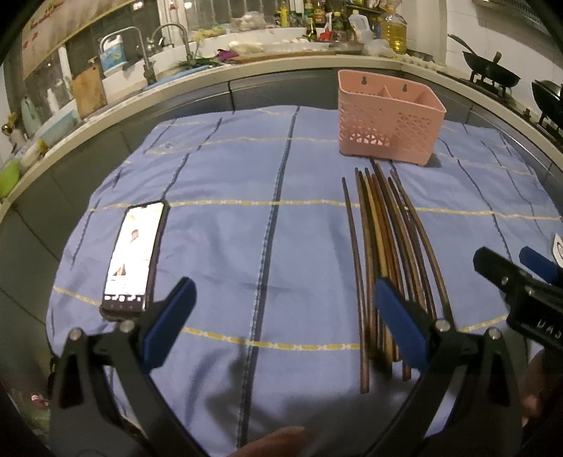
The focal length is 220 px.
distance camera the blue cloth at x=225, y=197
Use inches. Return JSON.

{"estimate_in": 10.4}

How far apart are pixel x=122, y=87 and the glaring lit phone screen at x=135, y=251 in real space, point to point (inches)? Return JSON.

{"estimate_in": 43.0}

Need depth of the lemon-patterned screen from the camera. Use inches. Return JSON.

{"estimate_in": null}

